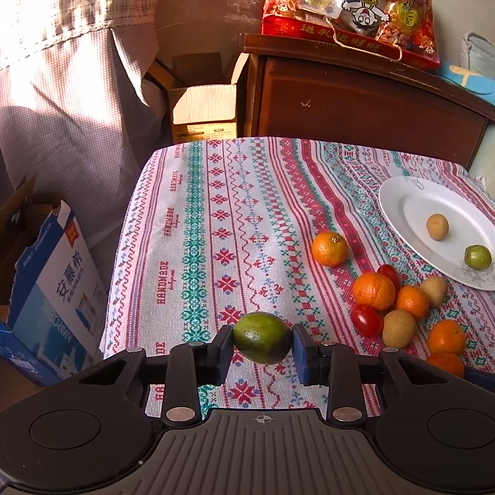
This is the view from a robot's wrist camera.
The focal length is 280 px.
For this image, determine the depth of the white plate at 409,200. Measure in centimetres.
32.8 centimetres.
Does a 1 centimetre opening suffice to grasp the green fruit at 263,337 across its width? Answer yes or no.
No.
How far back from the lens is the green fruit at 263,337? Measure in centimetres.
13.7 centimetres.
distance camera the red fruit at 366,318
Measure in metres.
0.191 metres.
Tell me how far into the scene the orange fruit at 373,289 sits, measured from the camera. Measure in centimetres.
19.5 centimetres.
